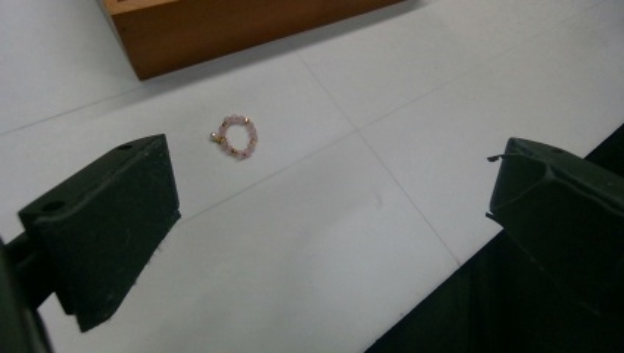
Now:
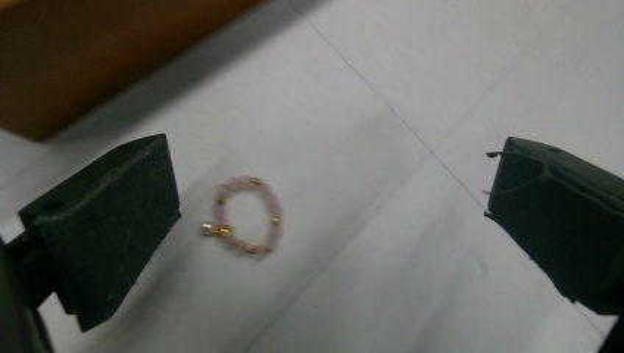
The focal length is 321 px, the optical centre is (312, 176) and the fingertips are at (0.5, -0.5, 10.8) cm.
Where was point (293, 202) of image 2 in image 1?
[264, 137]
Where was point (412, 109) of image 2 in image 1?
[349, 106]
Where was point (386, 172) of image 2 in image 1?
[325, 134]
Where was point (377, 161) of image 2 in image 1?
[321, 127]
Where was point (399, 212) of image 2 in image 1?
[328, 156]
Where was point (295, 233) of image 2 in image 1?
[261, 152]
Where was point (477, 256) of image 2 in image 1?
[375, 192]
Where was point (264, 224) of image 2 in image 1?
[246, 142]
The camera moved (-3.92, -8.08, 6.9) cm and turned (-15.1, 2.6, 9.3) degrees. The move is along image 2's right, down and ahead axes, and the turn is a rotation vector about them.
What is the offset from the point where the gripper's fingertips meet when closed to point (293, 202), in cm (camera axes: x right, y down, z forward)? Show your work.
Same point in image 1: (264, 137)
Lens distortion: small
With the camera's turn undone = (264, 137) rotated by (15.1, -2.6, -9.3) degrees = (232, 56)
Parallax in y = 56 − 202 = -146 px
Pixels from centre = 56 − 176 = -120 px
Depth = (focal length × move down − pixels from centre × move ahead) / parallax = (321 × (-8.08) − (-120) × 6.9) / (-146) = (-2593.68 − (-828)) / (-146) = -1765.68 / (-146) = 12.1 cm
Right of the camera = (x − centre x) × depth / focal length = (293 − 312) × 12.1 / 321 = -0.7 cm
Down from the camera = (y − centre y) × depth / focal length = (202 − 176) × 12.1 / 321 = 1.0 cm
Offset = (right, down, depth) − fingertips = (-0.7, 1.0, 12.1) − (0.5, -0.5, 10.8) = (-1.2, 1.5, 1.3) cm
Would the fingertips close on that exact spot? maybe
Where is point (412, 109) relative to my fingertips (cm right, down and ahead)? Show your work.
Same point in image 1: (349, 106)
Lens distortion: small
With the camera's turn undone = (349, 106) rotated by (15.1, -2.6, -9.3) degrees = (317, 6)
Parallax in y = 6 − 109 = -103 px
Pixels from centre = 6 − 176 = -170 px
Depth = (focal length × move down − pixels from centre × move ahead) / parallax = (321 × (-8.08) − (-170) × 6.9) / (-103) = (-2593.68 − (-1173)) / (-103) = -1420.68 / (-103) = 13.8 cm
Right of the camera = (x − centre x) × depth / focal length = (412 − 312) × 13.8 / 321 = 4.3 cm
Down from the camera = (y − centre y) × depth / focal length = (109 − 176) × 13.8 / 321 = -2.9 cm
Offset = (right, down, depth) − fingertips = (4.3, -2.9, 13.8) − (0.5, -0.5, 10.8) = (3.8, -2.4, 3.0) cm
Would the fingertips close on that exact spot? no
